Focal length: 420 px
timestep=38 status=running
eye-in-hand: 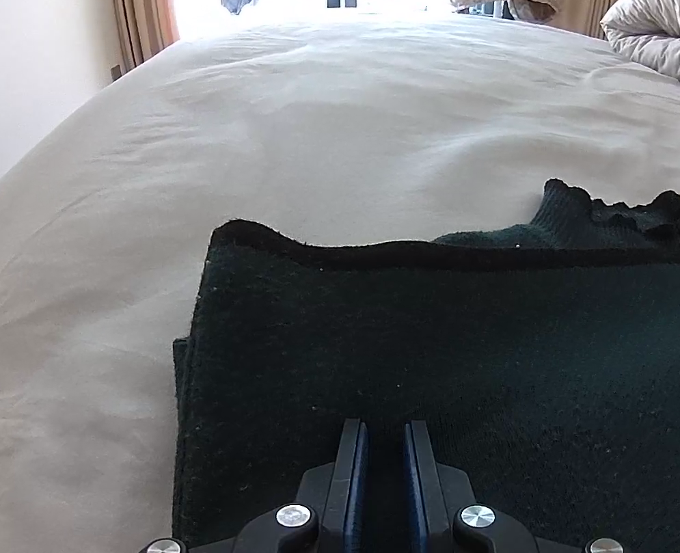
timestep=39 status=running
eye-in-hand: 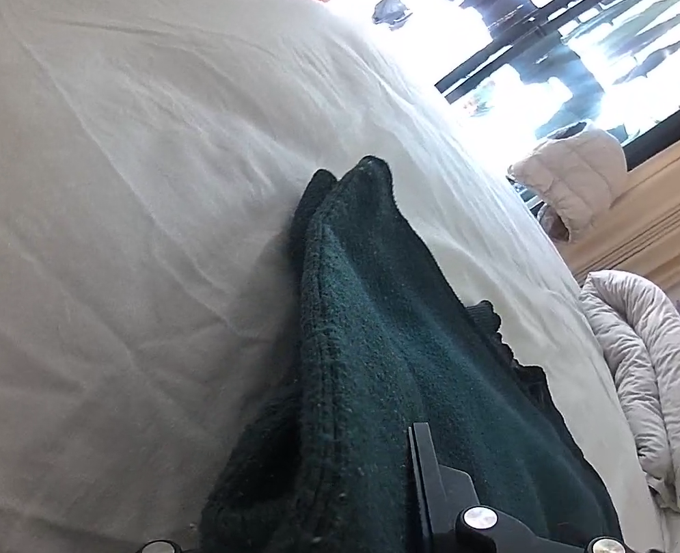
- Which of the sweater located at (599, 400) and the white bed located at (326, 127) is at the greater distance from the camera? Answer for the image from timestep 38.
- The white bed
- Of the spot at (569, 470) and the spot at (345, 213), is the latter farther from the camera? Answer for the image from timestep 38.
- Yes
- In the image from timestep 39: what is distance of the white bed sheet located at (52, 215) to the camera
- 11.8 cm
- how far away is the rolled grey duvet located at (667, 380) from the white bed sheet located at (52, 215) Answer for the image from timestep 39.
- 128.1 cm
